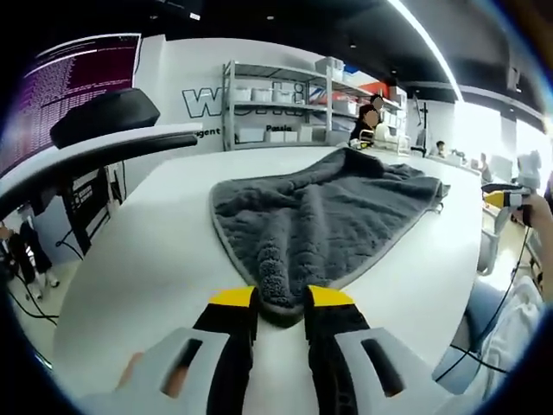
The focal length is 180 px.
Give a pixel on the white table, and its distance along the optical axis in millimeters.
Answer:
[155,259], 151 millimeters

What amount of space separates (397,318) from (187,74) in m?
3.10

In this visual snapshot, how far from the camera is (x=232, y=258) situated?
0.518 ft

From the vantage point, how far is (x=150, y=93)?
1.68 metres

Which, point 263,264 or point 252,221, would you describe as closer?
point 263,264

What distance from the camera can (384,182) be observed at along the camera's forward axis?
1.148 feet

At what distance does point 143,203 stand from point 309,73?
2.91m

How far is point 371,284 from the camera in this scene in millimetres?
129

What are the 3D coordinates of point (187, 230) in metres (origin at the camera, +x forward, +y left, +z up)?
(0.208, 0.116, -0.029)

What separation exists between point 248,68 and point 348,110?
6.158ft

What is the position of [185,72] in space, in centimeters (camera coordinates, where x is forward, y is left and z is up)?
(187.7, 140.3, 199.7)

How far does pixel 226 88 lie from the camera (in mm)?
2274

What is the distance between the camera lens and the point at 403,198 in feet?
0.95

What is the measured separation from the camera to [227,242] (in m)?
0.18

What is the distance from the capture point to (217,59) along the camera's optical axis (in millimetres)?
2014

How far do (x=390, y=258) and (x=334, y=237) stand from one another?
2.57 inches

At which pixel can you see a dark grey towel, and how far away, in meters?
[329, 211], 0.238 meters

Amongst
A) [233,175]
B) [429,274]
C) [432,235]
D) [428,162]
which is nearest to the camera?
[429,274]

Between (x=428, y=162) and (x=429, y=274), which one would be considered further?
(x=428, y=162)

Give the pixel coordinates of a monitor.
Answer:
(73, 82)
